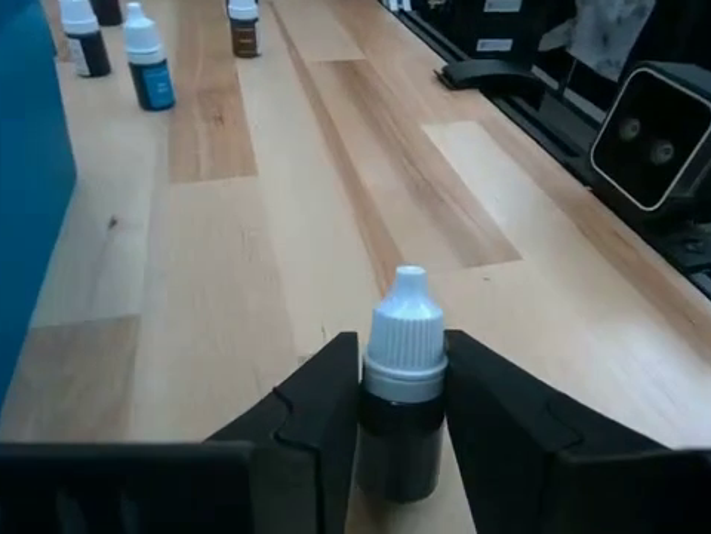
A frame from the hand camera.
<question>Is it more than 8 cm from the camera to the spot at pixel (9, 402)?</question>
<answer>Yes.</answer>
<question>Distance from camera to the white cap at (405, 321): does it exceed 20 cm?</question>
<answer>No.</answer>
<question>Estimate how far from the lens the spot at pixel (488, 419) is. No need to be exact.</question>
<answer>About 8 cm.</answer>
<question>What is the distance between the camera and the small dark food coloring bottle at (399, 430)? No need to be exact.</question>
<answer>About 10 cm.</answer>
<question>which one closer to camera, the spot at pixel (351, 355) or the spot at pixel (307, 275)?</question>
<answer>The spot at pixel (351, 355).</answer>
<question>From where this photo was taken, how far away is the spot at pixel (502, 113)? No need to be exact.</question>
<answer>About 28 cm.</answer>
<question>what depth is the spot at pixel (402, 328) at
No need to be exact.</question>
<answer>About 9 cm.</answer>
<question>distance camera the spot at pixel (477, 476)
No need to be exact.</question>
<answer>About 8 cm.</answer>
